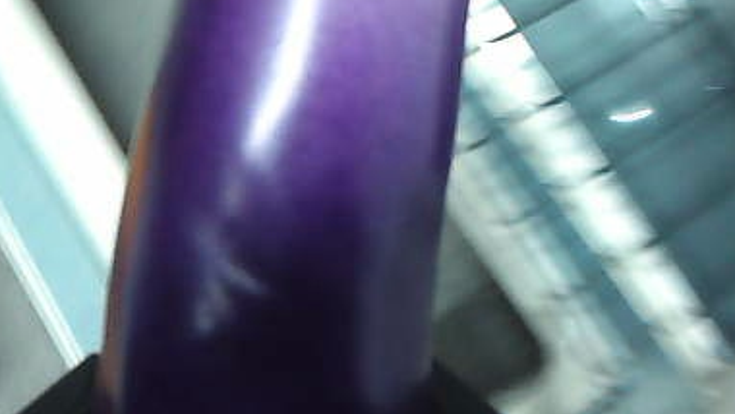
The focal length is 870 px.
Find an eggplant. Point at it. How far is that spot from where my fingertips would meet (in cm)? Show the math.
Where the fingertips would meet: pixel (252, 377), depth ≈ 12.3 cm
Eggplant: pixel (289, 188), depth ≈ 7.9 cm
Forward = object depth - fingertip depth = 7.9 - 12.3 = -4.4 cm
Right of the fingertips ≈ 0.3 cm
Down from the fingertips ≈ -2.8 cm
Straight-line distance = √(forward² + right² + down²) = √((-4.4)² + 0.3² + (-2.8)²) = 5.2 cm
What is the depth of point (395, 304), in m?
0.08
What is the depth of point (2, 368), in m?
0.27
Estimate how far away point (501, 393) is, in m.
0.30
